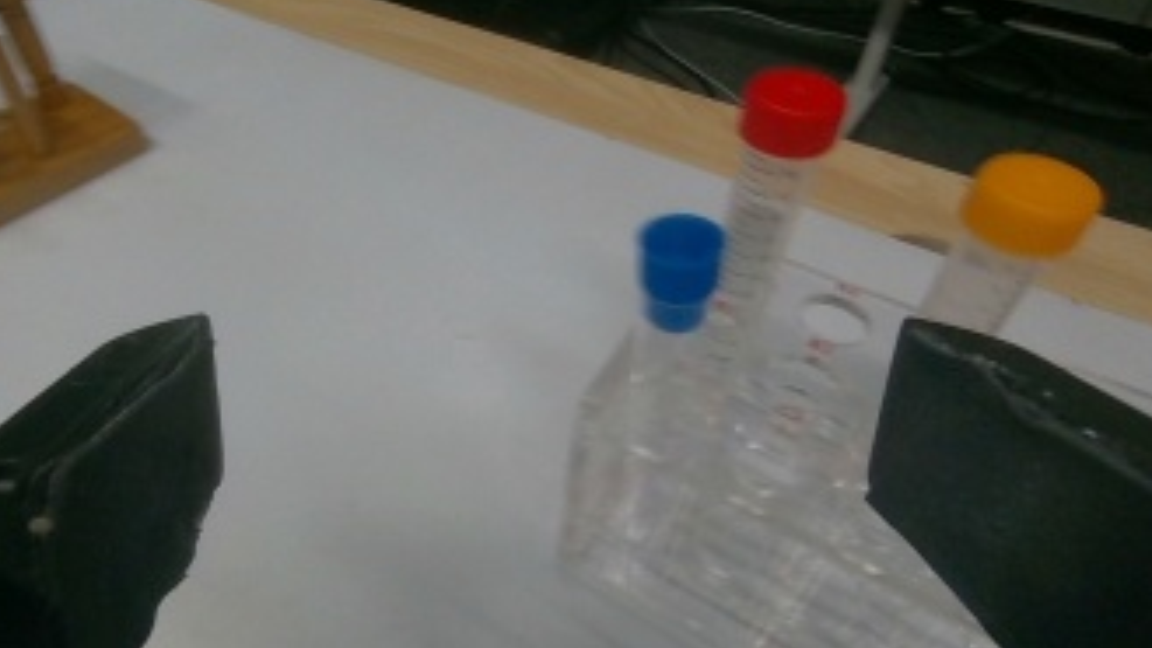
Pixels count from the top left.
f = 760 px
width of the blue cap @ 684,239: 0.5 inches
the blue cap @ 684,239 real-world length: 0.9 inches
